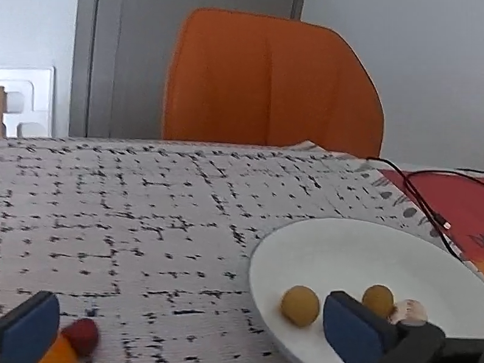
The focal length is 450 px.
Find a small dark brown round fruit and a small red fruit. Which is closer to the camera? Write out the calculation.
Small dark brown round fruit: at (301, 306), depth ≈ 28.6 cm
Small red fruit: at (81, 334), depth ≈ 24.4 cm
Depths: 24.4 < 28.6
Answer: small red fruit
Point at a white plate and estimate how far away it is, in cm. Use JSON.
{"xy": [327, 256], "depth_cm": 34.8}
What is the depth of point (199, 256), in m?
0.356
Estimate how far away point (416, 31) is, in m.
1.107
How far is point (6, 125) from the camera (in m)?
1.632
